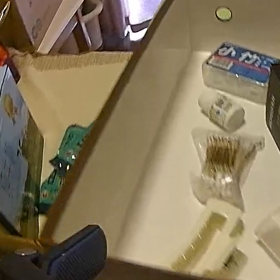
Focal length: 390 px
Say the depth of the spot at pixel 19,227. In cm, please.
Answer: 59.1
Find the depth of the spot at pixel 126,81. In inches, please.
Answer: 11.8
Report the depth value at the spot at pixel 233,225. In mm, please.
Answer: 288
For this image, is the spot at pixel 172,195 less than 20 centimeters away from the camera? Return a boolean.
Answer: False
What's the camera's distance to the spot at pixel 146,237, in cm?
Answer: 32.5
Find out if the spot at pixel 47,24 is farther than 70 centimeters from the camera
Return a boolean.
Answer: True
